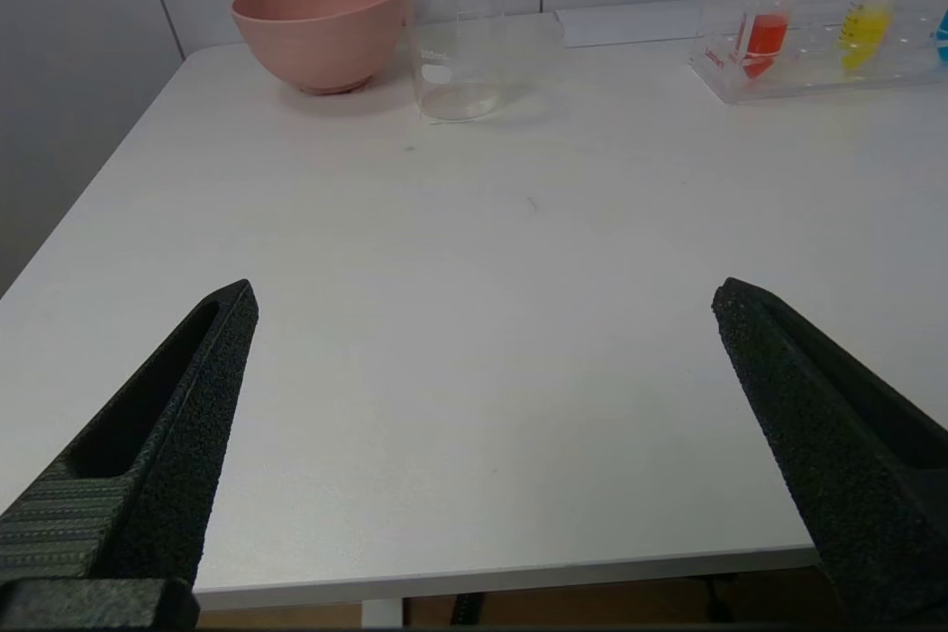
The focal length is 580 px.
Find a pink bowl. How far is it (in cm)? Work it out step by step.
Pixel: (319, 36)
Edge pixels: (248, 44), (396, 44)
Apparent size = 396 - 248 = 148 px
Actual size ≈ 12.2 cm
Depth = focal length * actual size / apparent size = 580 * 12.2 / 148 = 47.8 cm
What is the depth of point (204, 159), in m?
0.440
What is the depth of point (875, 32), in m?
0.413
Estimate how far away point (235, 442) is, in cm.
26.0
